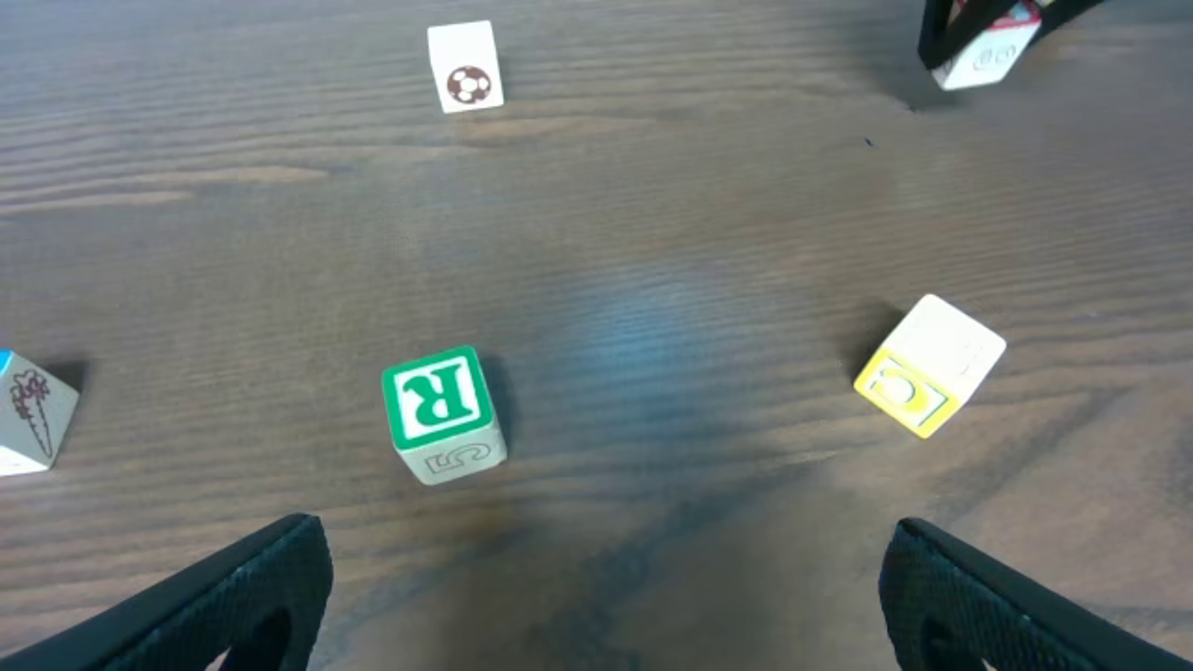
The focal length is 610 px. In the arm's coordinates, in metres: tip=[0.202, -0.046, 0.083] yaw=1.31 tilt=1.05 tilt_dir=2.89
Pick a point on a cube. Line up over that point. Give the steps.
Cube: at (40, 401)
Spot straight below the gripper: (597, 638)
Error right in the picture ≈ -0.190 m
Error up in the picture ≈ 0.068 m
Picture right, in the arm's axes = (cos(yaw), sin(yaw)) = (cos(1.31), sin(1.31)) = (0.258, 0.966)
Picture up, in the arm's axes = (-sin(yaw), cos(yaw)) = (-0.966, 0.258)
Move = error right × picture right + error up × picture up = -0.190 × (0.258, 0.966) + 0.068 × (-0.966, 0.258) = (-0.115, -0.166) m
Target = tip + move = (0.202, -0.046) + (-0.115, -0.166) = (0.087, -0.212) m
Distance to move = √((-0.115)² + (-0.166)²) = 0.202 m
Lined up before the move (within 0.02 m)? 0.202 ≥ 0.02, so no
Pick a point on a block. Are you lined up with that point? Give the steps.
Block: at (934, 360)
Spot straight below the gripper: (597, 638)
Error right in the picture ≈ 0.105 m
Error up in the picture ≈ 0.076 m
Picture right, in the arm's axes = (cos(yaw), sin(yaw)) = (cos(1.31), sin(1.31)) = (0.258, 0.966)
Picture up, in the arm's axes = (-sin(yaw), cos(yaw)) = (-0.966, 0.258)
Move = error right × picture right + error up × picture up = 0.105 × (0.258, 0.966) + 0.076 × (-0.966, 0.258) = (-0.046, 0.121) m
Target = tip + move = (0.202, -0.046) + (-0.046, 0.121) = (0.156, 0.075) m
Distance to move = √((-0.046)² + 0.121²) = 0.129 m
Lined up (within 0.02 m)? 0.129 ≥ 0.02, so no
